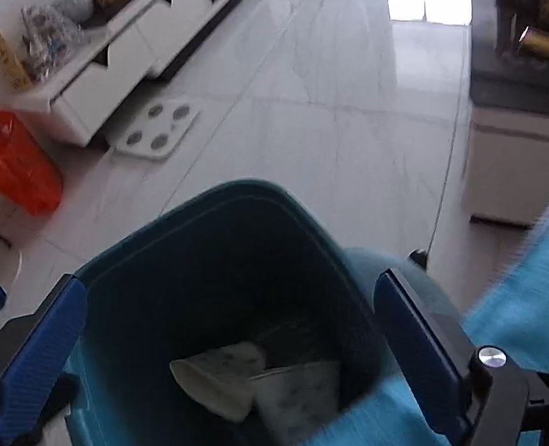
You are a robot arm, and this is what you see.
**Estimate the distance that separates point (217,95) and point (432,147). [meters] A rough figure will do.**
0.9

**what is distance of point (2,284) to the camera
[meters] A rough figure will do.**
1.2

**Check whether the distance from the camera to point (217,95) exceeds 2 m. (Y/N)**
N

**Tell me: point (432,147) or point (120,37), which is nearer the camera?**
point (432,147)

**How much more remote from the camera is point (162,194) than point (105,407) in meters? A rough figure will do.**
1.0

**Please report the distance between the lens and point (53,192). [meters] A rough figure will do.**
1.4

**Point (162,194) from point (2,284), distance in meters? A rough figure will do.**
0.7

